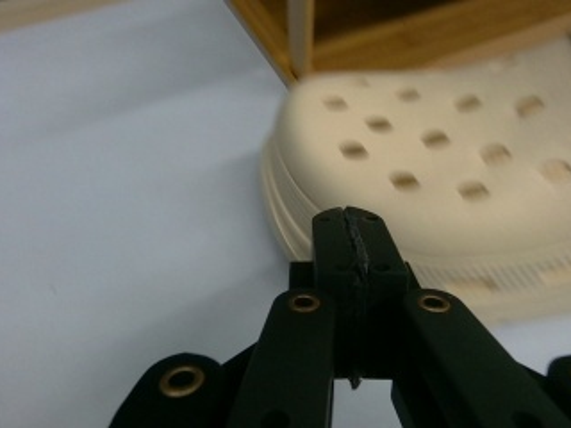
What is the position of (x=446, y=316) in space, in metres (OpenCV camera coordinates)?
(0.029, 0.018, 0.067)

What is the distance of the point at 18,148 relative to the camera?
28.6 cm

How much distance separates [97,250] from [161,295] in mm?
53

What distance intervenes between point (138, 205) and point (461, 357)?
235 mm

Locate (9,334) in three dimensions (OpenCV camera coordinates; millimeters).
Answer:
(-151, 66, 221)

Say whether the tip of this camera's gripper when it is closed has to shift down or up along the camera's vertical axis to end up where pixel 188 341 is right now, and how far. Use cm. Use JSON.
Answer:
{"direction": "down", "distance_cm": 6.1}

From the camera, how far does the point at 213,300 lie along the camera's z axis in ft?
0.72

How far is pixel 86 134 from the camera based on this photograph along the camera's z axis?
28.9cm

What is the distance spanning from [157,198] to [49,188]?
76mm

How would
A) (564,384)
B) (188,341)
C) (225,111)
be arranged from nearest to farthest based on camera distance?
1. (564,384)
2. (188,341)
3. (225,111)

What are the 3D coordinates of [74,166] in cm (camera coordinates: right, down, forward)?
(-14.5, -3.3, 27.6)

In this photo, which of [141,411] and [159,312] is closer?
[141,411]

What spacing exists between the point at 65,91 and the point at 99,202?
11.4cm

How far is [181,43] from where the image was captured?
332mm

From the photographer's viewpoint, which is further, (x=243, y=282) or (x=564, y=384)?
(x=243, y=282)

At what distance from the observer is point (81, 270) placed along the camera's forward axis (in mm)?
237

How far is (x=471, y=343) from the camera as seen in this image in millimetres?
60

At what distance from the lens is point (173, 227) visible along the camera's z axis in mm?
246

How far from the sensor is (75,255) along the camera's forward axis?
0.24 m

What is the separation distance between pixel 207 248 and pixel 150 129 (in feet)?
0.36

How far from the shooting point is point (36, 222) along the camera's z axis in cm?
25.6

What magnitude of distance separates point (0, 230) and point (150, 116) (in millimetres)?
121

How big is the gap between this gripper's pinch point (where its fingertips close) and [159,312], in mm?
146

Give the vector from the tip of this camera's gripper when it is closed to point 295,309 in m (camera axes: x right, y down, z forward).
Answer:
(-0.015, 0.010, -0.042)

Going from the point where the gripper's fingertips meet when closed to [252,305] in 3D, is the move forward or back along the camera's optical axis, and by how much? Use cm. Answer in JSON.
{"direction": "forward", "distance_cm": 10.4}

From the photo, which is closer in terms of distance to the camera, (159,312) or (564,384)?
(564,384)

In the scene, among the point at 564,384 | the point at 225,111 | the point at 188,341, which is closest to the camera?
the point at 564,384
